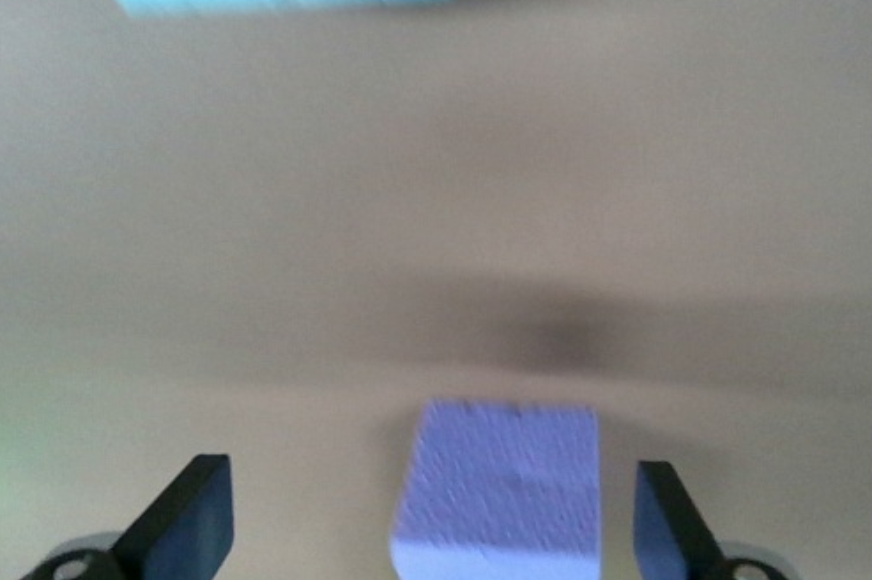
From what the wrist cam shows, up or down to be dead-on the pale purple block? It has to go down to point at the pale purple block.
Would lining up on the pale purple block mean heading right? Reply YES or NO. YES
